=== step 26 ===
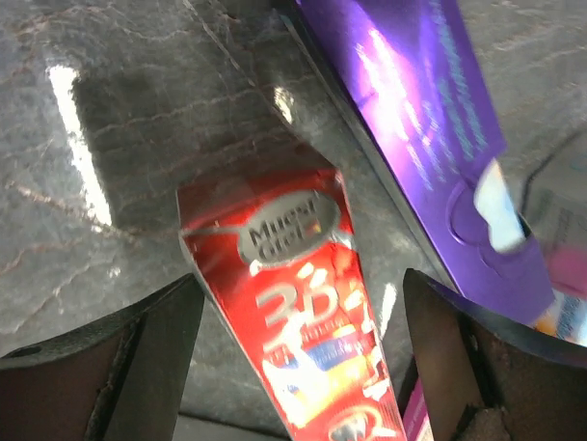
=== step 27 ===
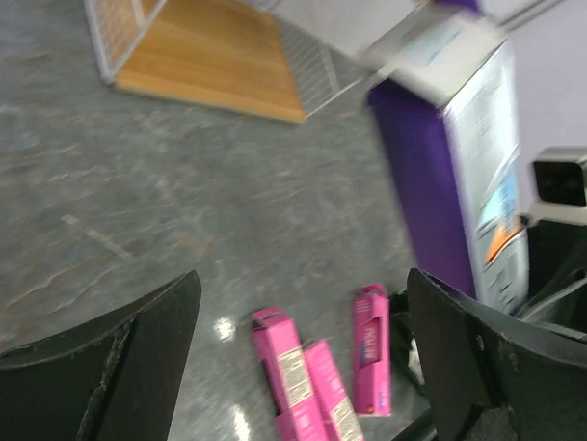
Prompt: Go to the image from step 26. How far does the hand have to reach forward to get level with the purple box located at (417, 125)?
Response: About 1.7 cm, forward only.

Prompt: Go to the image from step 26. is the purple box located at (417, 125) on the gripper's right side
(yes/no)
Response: Yes

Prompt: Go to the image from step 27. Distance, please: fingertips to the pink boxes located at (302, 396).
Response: About 29.6 cm from the pink boxes located at (302, 396).

